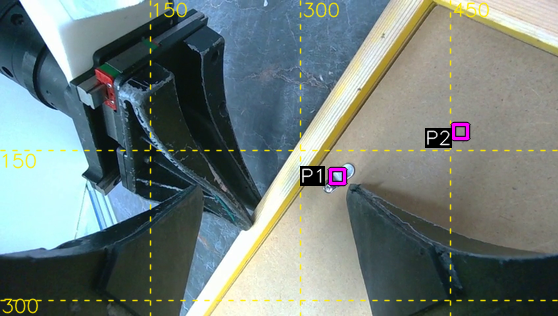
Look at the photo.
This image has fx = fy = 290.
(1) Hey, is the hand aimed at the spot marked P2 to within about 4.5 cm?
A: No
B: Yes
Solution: A
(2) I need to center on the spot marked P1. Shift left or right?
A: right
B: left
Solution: A
